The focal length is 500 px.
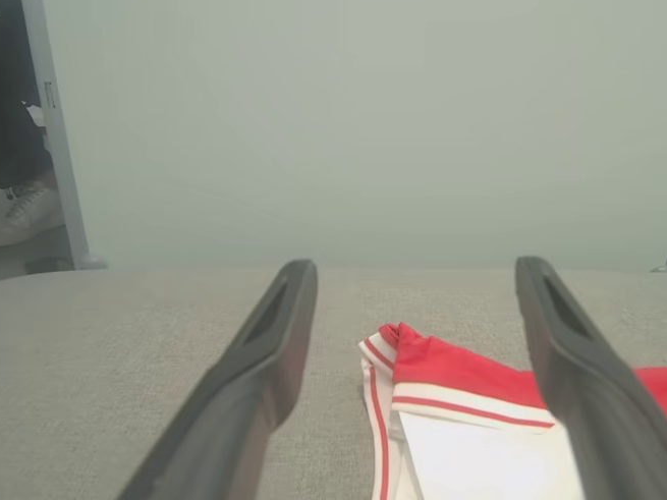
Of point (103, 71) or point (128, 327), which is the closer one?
point (128, 327)

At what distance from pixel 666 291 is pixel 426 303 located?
0.245 metres

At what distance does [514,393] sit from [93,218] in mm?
747

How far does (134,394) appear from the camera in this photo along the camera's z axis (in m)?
0.343

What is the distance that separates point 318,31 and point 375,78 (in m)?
0.099

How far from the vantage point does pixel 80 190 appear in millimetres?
823

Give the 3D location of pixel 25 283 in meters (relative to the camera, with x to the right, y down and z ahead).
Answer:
(-0.290, 0.032, 0.531)

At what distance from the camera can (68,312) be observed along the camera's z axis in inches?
17.88

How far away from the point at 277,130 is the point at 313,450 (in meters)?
0.552

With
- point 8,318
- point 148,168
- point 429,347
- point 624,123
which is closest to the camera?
point 429,347

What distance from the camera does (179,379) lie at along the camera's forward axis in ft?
1.154

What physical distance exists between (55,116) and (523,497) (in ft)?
2.600

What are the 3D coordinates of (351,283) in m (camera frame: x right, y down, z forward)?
(0.018, 0.032, 0.482)

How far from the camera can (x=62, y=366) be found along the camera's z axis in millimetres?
379

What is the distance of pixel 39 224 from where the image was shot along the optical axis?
1.705 m

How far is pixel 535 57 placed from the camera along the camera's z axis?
675 millimetres

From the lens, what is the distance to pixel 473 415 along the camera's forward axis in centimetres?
26.6

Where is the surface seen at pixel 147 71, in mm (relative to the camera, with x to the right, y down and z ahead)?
(-254, -247, 737)

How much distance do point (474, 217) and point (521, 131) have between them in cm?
15.3

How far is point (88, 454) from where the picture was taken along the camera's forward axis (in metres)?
0.299

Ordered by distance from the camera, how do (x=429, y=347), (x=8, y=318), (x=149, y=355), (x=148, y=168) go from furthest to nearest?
(x=148, y=168) → (x=8, y=318) → (x=149, y=355) → (x=429, y=347)

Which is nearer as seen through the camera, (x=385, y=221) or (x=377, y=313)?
(x=377, y=313)

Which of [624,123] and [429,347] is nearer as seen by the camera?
[429,347]
